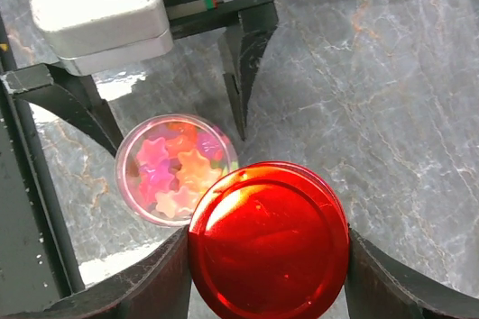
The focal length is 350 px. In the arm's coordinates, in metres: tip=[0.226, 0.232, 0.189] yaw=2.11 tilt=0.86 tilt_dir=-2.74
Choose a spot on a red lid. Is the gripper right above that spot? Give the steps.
Red lid: pixel (269, 241)
Spot straight below the gripper: (269, 240)
Error right in the image ≈ -0.003 m
Error up in the image ≈ 0.002 m
Image right, in the arm's axes = (cos(yaw), sin(yaw)) = (cos(2.11), sin(2.11)) = (-0.513, 0.858)
Image up, in the arm's axes = (-sin(yaw), cos(yaw)) = (-0.858, -0.513)
Move = error right * image right + error up * image up = -0.003 * (-0.513, 0.858) + 0.002 * (-0.858, -0.513) = (0.000, -0.004) m
Target = tip + move = (0.226, 0.232) + (0.000, -0.004) = (0.226, 0.228) m
Distance to move = sqrt(0.000^2 + (-0.004)^2) = 0.004 m
Lined up (within 0.02 m)? 0.004 < 0.02, so yes
